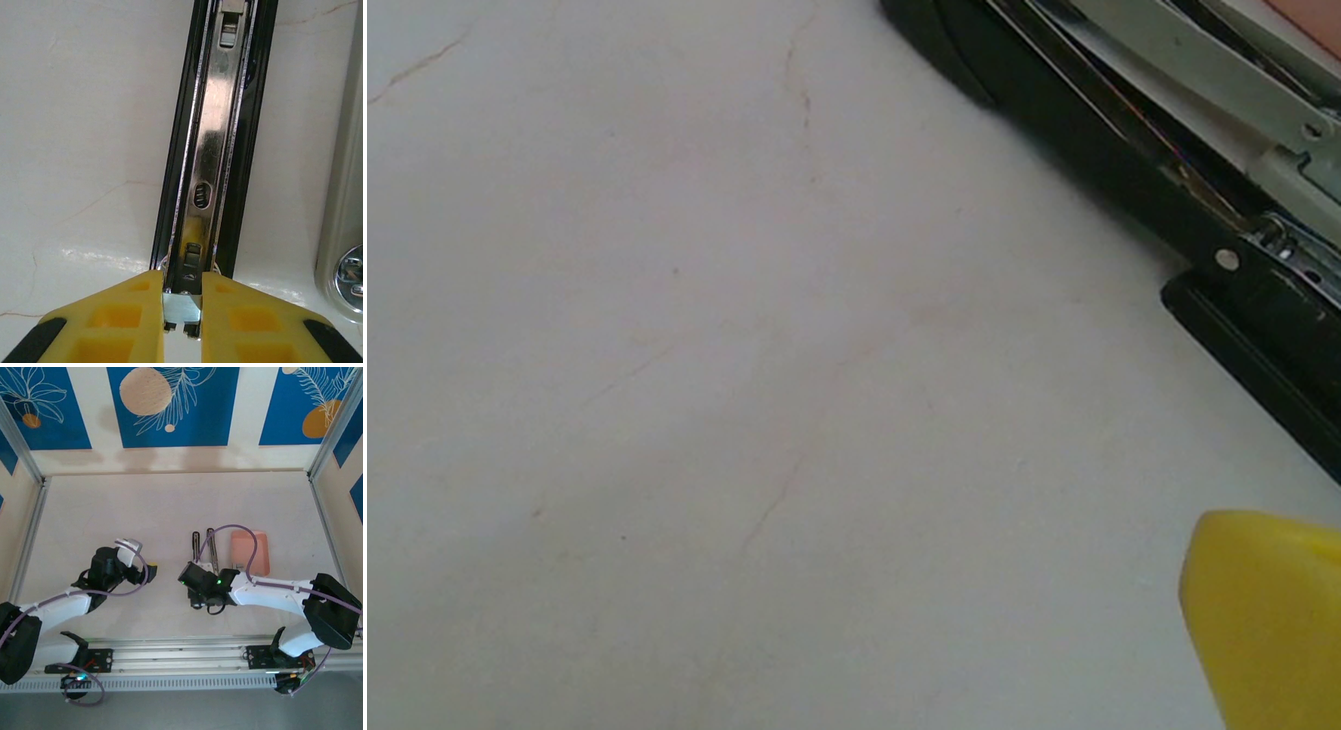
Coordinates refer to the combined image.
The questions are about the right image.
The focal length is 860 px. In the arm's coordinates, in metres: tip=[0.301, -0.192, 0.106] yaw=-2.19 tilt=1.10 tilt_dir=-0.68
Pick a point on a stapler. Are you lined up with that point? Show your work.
Stapler: at (1090, 90)
Spot straight below the gripper: (696, 700)
Error right in the image ≈ 0.104 m
Error up in the image ≈ 0.150 m
Image right, in the arm's axes = (cos(yaw), sin(yaw)) = (cos(-2.19), sin(-2.19)) = (-0.580, -0.814)
Image up, in the arm's axes = (-sin(yaw), cos(yaw)) = (0.814, -0.580)
Move = error right × image right + error up × image up = 0.104 × (-0.580, -0.814) + 0.150 × (0.814, -0.580) = (0.062, -0.172) m
Target = tip + move = (0.301, -0.192) + (0.062, -0.172) = (0.363, -0.364) m
Distance to move = √(0.062² + (-0.172)²) = 0.183 m
Lined up (within 0.02 m)? 0.183 ≥ 0.02, so no
